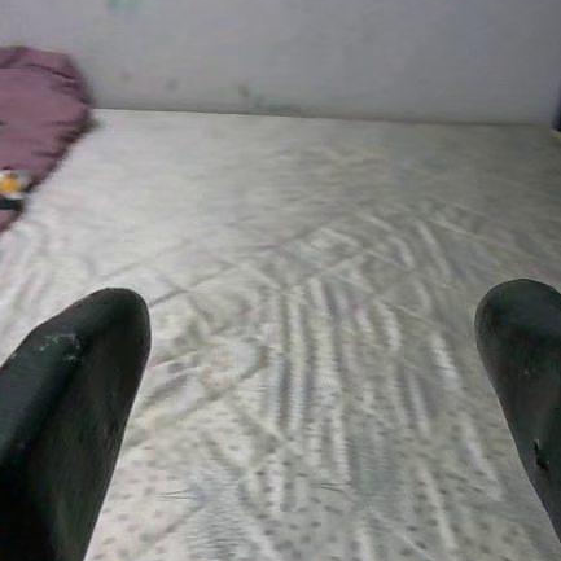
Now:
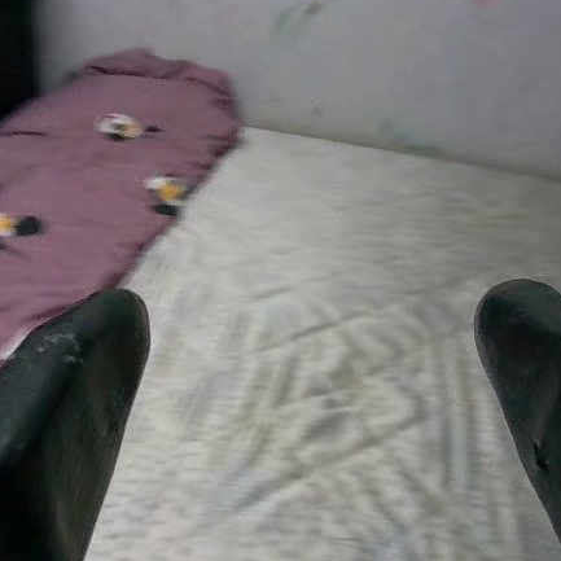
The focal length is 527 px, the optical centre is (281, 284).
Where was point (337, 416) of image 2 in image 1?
[181, 378]
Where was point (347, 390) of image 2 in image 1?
[194, 352]
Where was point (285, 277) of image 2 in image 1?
[134, 254]
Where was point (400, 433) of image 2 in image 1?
[242, 382]
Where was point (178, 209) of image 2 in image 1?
[21, 202]
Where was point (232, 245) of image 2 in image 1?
[80, 230]
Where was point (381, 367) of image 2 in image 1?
[228, 324]
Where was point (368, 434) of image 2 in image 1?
[209, 390]
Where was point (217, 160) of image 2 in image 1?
[65, 146]
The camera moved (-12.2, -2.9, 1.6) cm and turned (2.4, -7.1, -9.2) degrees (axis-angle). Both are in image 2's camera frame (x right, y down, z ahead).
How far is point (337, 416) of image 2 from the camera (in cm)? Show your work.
In image 1: (181, 378)
Lens distortion: small
Corrected for the turn = (181, 378) rotated by (-2.4, 7.1, 9.2) degrees = (231, 387)
Parallax in x = 231 - 337 = -106 px
Pixels from centre = 231 - 281 = -50 px
Depth = (focal length * move right - pixels from centre * move ahead) / parallax = (527 * (-12.2) - (-50) * 1.6) / (-106) = (-6429.4 - (-80)) / (-106) = -6349.4 / (-106) = 59.9 cm
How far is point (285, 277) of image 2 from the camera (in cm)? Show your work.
In image 1: (134, 254)
Lens distortion: small
Corrected for the turn = (134, 254) rotated by (-2.4, 7.1, 9.2) degrees = (207, 259)
Parallax in x = 207 - 285 = -78 px
Pixels from centre = 207 - 281 = -74 px
Depth = (focal length * move right - pixels from centre * move ahead) / parallax = (527 * (-12.2) - (-74) * 1.6) / (-78) = (-6429.4 - (-118.4)) / (-78) = -6311 / (-78) = 80.9 cm
